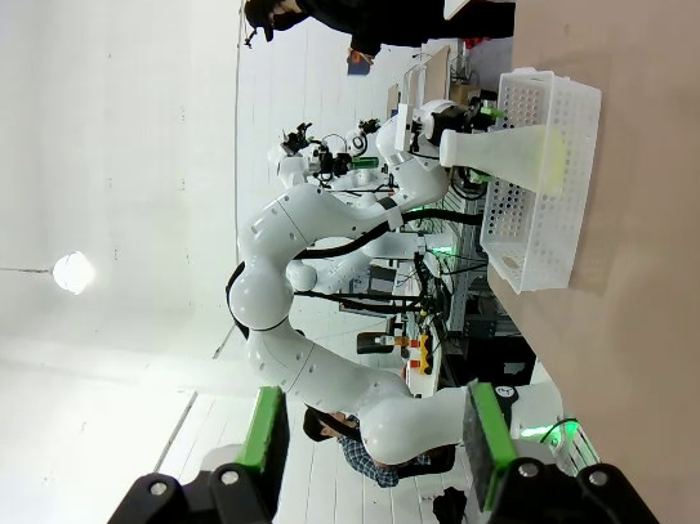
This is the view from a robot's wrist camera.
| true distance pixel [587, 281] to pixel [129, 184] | 447 centimetres |
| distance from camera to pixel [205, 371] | 398 centimetres |
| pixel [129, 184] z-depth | 418 centimetres |
